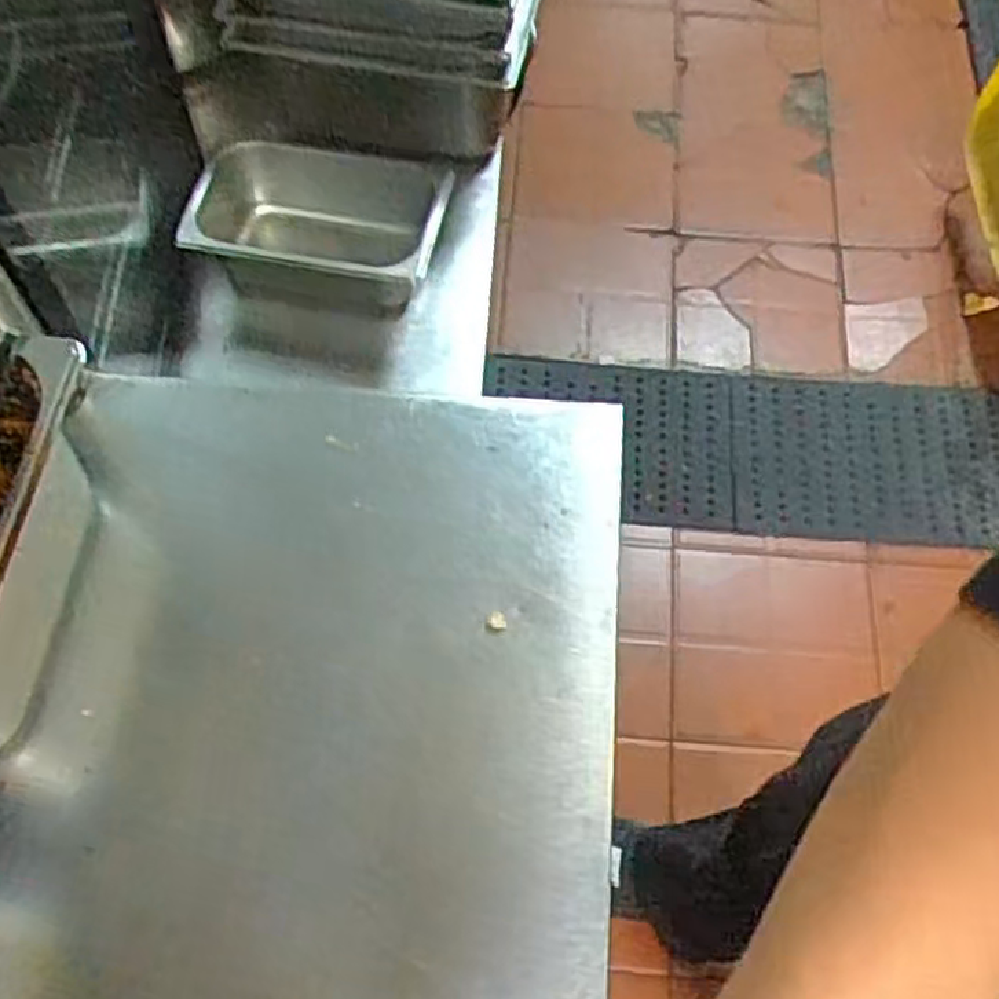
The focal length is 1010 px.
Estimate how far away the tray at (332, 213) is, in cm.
106.2
